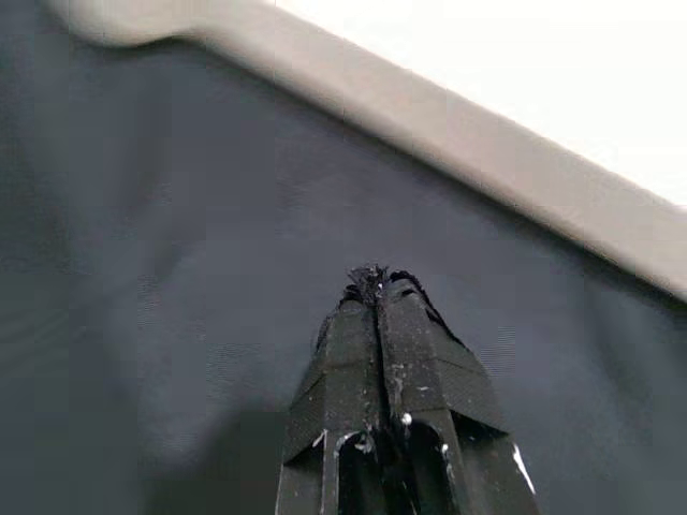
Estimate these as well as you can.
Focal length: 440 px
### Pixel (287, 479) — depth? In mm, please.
Pixel (287, 479) sits about 60 mm away.

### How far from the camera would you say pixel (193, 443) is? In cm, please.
About 12.9 cm from the camera.

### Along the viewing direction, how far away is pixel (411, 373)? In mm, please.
I'd estimate 64 mm.

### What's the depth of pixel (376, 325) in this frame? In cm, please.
Maybe 7.9 cm.

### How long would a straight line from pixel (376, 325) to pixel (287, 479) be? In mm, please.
About 29 mm, straight-line.

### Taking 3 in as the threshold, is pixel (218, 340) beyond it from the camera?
Yes.

